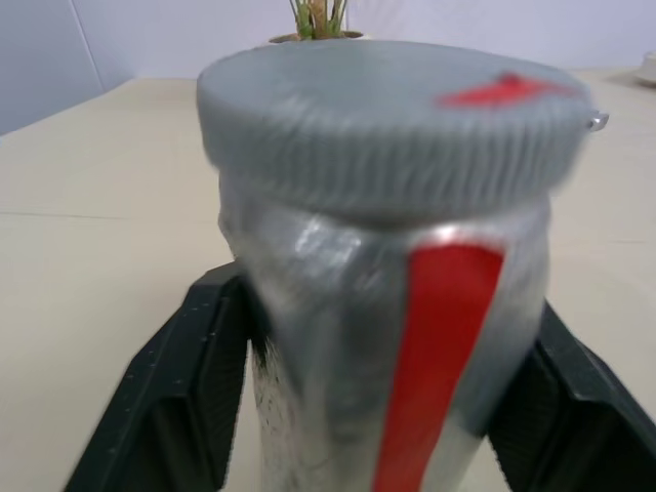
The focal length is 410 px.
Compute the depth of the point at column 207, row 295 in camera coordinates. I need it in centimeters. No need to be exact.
7 centimeters

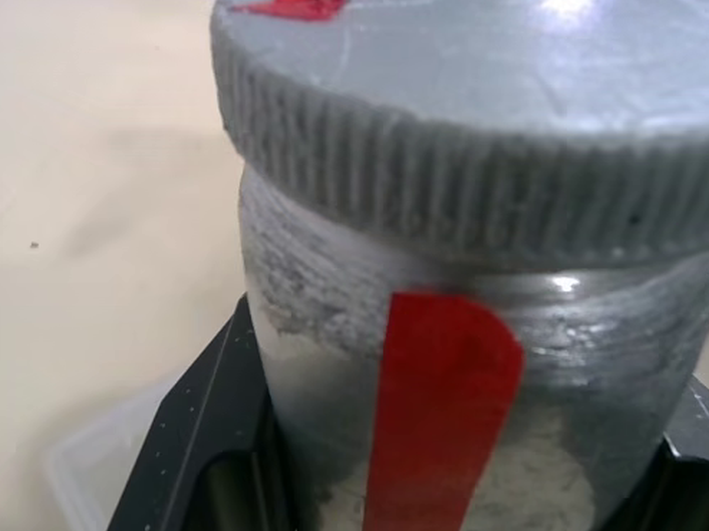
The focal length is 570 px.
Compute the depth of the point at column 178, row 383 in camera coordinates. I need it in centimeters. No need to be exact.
7 centimeters

